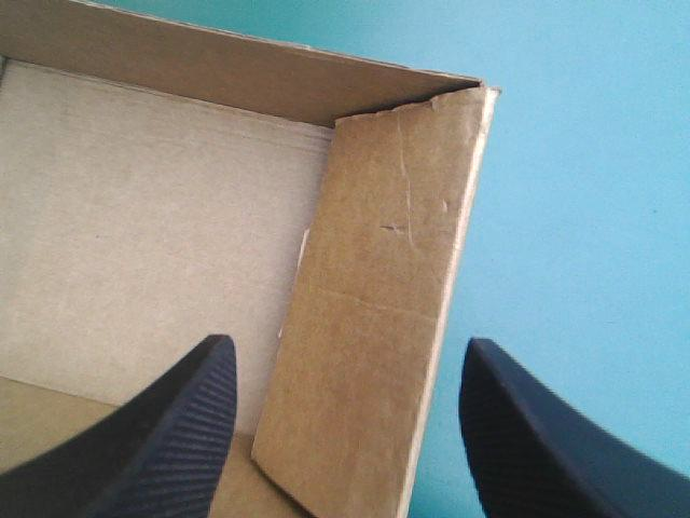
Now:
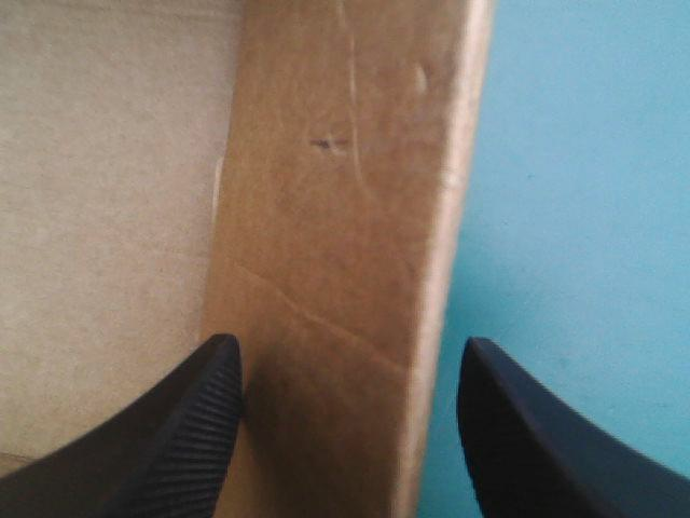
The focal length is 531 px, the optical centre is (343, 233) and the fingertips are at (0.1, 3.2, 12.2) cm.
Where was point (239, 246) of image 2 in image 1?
[323, 279]
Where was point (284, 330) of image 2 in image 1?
[360, 317]
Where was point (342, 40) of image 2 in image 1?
[403, 181]
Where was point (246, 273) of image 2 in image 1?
[329, 292]
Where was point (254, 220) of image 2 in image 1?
[337, 264]
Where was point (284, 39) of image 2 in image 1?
[363, 172]
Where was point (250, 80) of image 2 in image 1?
[336, 189]
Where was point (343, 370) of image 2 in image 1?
[402, 326]
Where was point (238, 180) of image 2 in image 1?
[323, 242]
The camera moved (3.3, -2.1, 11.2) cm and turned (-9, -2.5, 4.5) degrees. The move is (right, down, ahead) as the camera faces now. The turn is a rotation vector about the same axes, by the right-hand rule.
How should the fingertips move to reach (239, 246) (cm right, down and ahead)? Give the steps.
In image 1: (323, 279)
Lens distortion: small
With the camera's turn undone = (323, 279) rotated by (9, 2.5, -4.5) degrees = (347, 196)
Parallax in x = 347 - 239 = 108 px
Pixels from centre = 347 - 343 = 4 px
Depth = (focal length * move right - pixels from centre * move ahead) / parallax = (531 * 3.3 - 4 * 11.2) / 108 = (1752.3 - 44.8) / 108 = 1707.5 / 108 = 15.8 cm
Right of the camera = (x - centre x) * depth / focal length = (239 - 343) * 15.8 / 531 = -3.1 cm
Down from the camera = (y - centre y) * depth / focal length = (246 - 233) * 15.8 / 531 = 0.4 cm
From the fingertips = (right, down, depth) - fingertips = (-3.1, 0.4, 15.8) - (0.1, 3.2, 12.2) = (-3.2, -2.8, 3.6) cm
Would closing now pinch that exact spot? no
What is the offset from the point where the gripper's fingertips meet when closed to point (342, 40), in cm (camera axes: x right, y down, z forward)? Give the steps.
In image 1: (403, 181)
Lens distortion: small
With the camera's turn undone = (403, 181) rotated by (9, 2.5, -4.5) degrees = (421, 89)
Parallax in x = 421 - 342 = 79 px
Pixels from centre = 421 - 343 = 78 px
Depth = (focal length * move right - pixels from centre * move ahead) / parallax = (531 * 3.3 - 78 * 11.2) / 79 = (1752.3 - 873.6) / 79 = 878.7 / 79 = 11.1 cm
Right of the camera = (x - centre x) * depth / focal length = (342 - 343) * 11.1 / 531 = 0.0 cm
Down from the camera = (y - centre y) * depth / focal length = (40 - 233) * 11.1 / 531 = -4.0 cm
From the fingertips = (right, down, depth) - fingertips = (0.0, -4.0, 11.1) - (0.1, 3.2, 12.2) = (-0.1, -7.2, -1.1) cm
Would closing now pinch that exact spot? no
